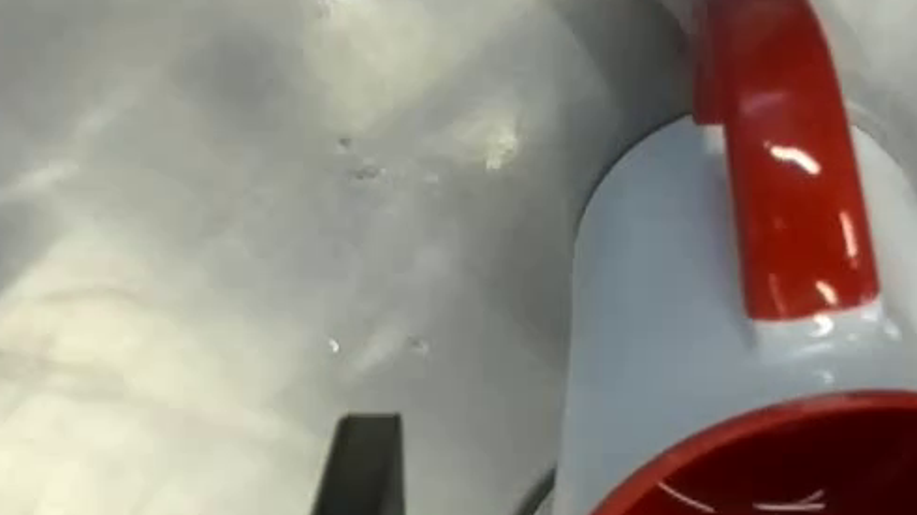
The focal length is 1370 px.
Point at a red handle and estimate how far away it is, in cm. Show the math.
Pixel: (766, 73)
Edges: (727, 158), (847, 129)
Span in the image = √((847 - 727)² + (158 - 129)²) = 123 px
Actual span ≈ 1.6 cm
Distance from the camera = focal length · actual span / span in the image = 1370 · 1.6 / 123 = 17.8 cm
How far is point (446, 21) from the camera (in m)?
0.264
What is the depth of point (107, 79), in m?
0.271
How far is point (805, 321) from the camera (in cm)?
18.5
